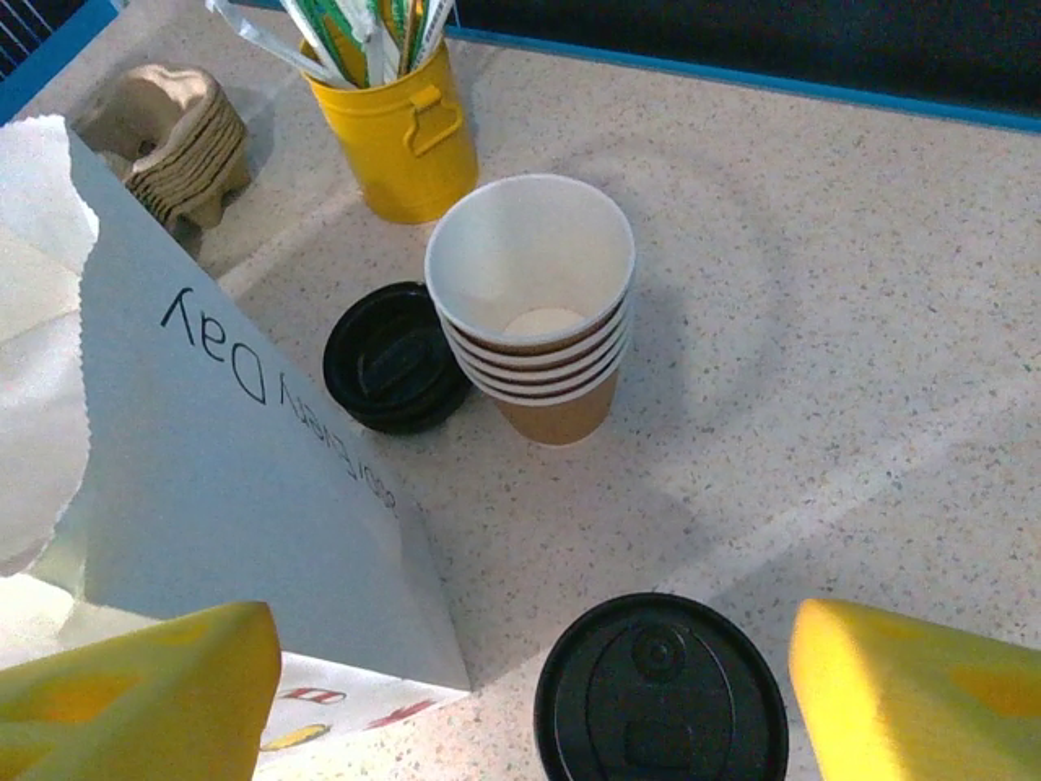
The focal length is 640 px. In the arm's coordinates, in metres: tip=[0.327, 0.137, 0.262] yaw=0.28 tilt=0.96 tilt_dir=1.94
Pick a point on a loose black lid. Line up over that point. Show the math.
Loose black lid: at (396, 358)
Where the gripper would land: (586, 696)
Error right in the picture ≈ -0.110 m
Error up in the picture ≈ 0.193 m
Picture right, in the arm's axes = (cos(yaw), sin(yaw)) = (cos(0.28), sin(0.28)) = (0.961, 0.276)
Picture up, in the arm's axes = (-sin(yaw), cos(yaw)) = (-0.276, 0.961)
Move = error right × picture right + error up × picture up = -0.110 × (0.961, 0.276) + 0.193 × (-0.276, 0.961) = (-0.159, 0.155) m
Goal = tip + move = (0.327, 0.137) + (-0.159, 0.155) = (0.168, 0.292) m
Length of the move = √((-0.159)² + 0.155²) = 0.222 m
Lined up to begin with (within 0.02 m)? 0.222 ≥ 0.02, so no
